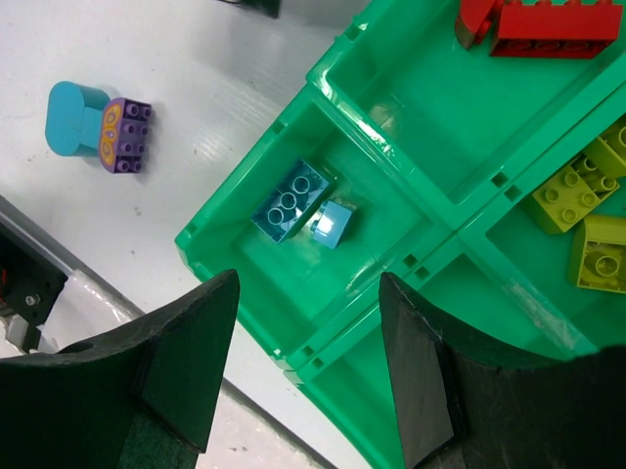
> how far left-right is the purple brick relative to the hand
left by 162 millimetres
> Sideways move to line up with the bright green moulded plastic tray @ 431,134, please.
right by 84 millimetres
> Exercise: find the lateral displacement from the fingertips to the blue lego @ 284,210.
left by 24 millimetres
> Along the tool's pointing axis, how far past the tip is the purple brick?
around 177 millimetres
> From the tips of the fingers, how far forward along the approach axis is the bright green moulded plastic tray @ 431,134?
around 151 millimetres
